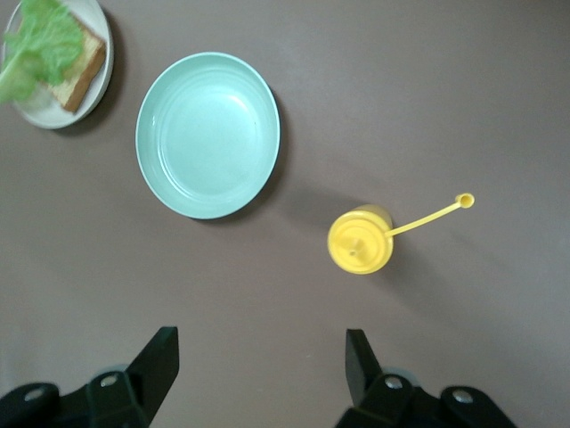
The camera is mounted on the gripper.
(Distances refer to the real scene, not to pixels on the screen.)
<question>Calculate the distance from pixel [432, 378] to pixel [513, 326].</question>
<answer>9.9 centimetres</answer>
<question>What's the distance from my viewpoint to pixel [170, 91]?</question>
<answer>44.2 centimetres</answer>
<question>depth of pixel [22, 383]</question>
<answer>57.1 centimetres</answer>
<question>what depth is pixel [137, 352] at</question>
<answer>49.5 centimetres</answer>
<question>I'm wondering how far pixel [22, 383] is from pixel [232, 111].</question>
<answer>57.3 centimetres</answer>
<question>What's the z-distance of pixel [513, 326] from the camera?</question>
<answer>34.5 centimetres</answer>
